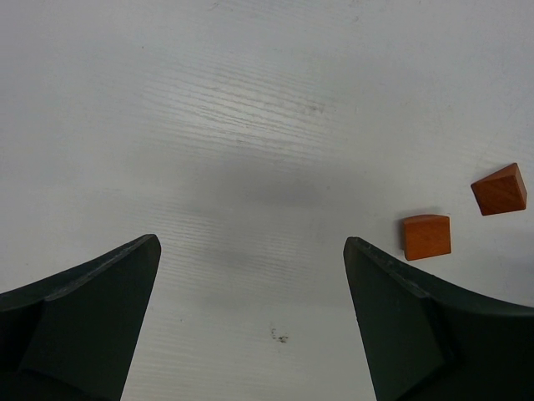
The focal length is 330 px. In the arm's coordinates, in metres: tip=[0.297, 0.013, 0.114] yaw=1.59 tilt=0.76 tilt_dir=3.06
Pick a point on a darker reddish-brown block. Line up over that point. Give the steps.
Darker reddish-brown block: pixel (499, 192)
Going straight down, the gripper lands at: (244, 211)
Error right in the picture ≈ 0.195 m
Error up in the picture ≈ 0.014 m
Picture right, in the arm's axes = (cos(yaw), sin(yaw)) = (cos(1.59), sin(1.59)) = (-0.019, 1.000)
Picture up, in the arm's axes = (-sin(yaw), cos(yaw)) = (-1.000, -0.019)
Move = error right × picture right + error up × picture up = 0.195 × (-0.019, 1.000) + 0.014 × (-1.000, -0.019) = (-0.018, 0.195) m
Target = tip + move = (0.297, 0.013) + (-0.018, 0.195) = (0.279, 0.208) m
Length of the move = √((-0.018)² + 0.195²) = 0.196 m
Lined up already (within 0.02 m)? 0.196 ≥ 0.02, so no
